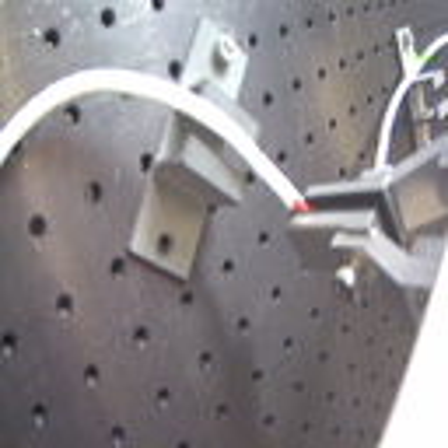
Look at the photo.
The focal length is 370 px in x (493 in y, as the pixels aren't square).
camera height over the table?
It's 14.4 cm up.

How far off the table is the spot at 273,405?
Its height is 0.0 cm.

